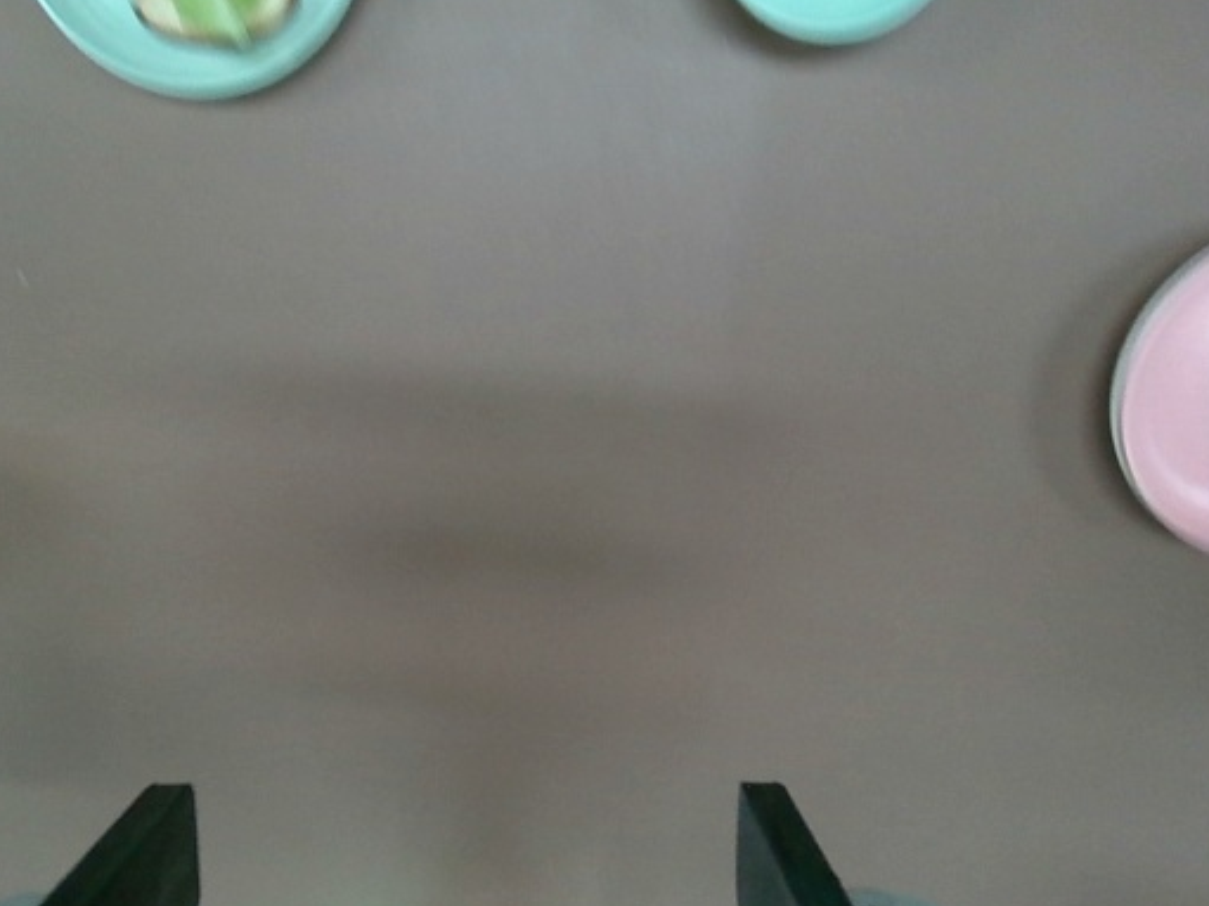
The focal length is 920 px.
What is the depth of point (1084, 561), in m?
0.591
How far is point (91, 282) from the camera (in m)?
0.561
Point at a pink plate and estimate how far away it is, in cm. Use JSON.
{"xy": [1195, 374], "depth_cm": 54.9}
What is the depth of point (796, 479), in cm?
58.2
